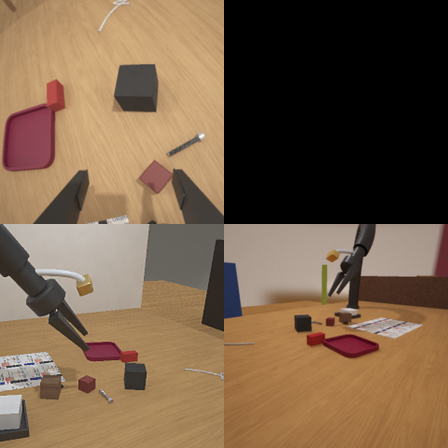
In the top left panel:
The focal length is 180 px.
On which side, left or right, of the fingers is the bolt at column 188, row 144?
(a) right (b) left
(a)
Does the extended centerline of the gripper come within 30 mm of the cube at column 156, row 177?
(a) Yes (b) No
(b)
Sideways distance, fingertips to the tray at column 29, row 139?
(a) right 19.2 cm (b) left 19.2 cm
(b)
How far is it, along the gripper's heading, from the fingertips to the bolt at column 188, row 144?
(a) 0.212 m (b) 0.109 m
(b)
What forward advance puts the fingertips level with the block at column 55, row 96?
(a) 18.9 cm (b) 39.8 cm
(a)
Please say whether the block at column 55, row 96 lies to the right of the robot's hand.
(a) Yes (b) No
(b)
